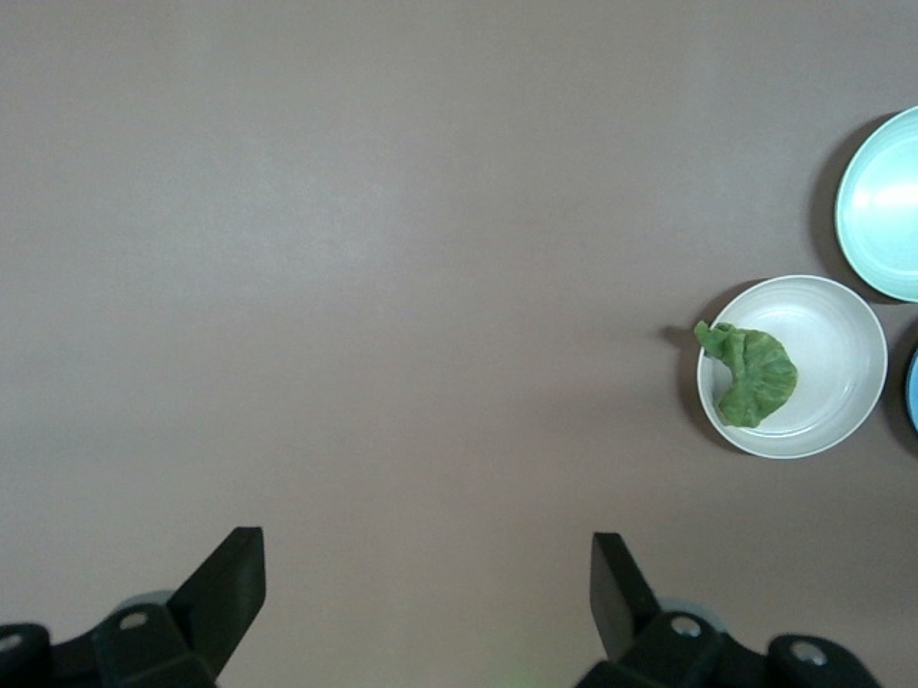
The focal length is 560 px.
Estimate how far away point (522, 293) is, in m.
0.60
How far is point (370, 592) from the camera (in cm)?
66.2
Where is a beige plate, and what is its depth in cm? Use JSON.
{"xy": [825, 379], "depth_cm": 59.9}
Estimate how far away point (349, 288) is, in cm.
60.5
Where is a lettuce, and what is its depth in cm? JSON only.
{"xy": [753, 373], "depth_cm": 59.6}
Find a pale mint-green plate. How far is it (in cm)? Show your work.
Pixel: (888, 201)
Edge pixels: (875, 131), (875, 290)
Span in the image = 290 - 131 = 159 px
Actual span ≈ 15.7 cm
Depth = focal length · actual span / span in the image = 560 · 15.7 / 159 = 55.3 cm
